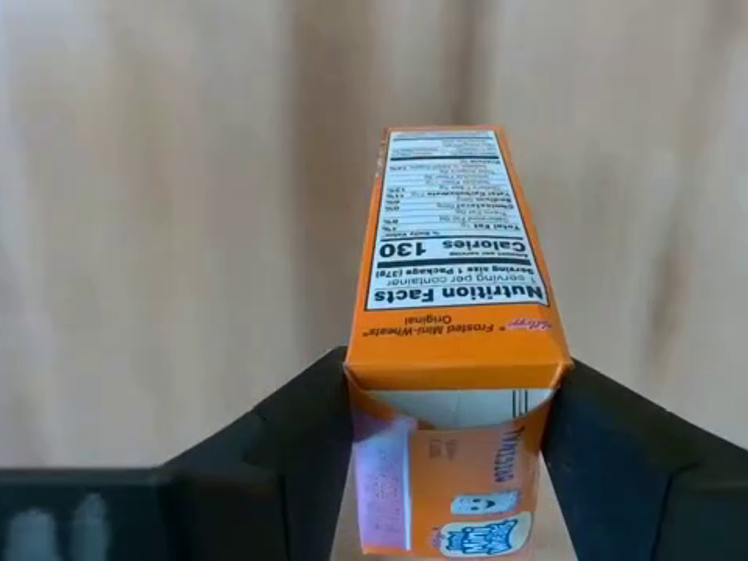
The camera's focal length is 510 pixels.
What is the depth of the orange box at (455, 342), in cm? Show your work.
Actual size: about 3.8 cm
Endpoints: (351, 342), (564, 342)
Apparent size = 564 - 351 = 213 px
Depth = focal length * actual size / apparent size = 510 * 3.8 / 213 = 9.1 cm
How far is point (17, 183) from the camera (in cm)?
24.4
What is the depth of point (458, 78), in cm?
21.8
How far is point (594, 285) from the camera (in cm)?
24.3
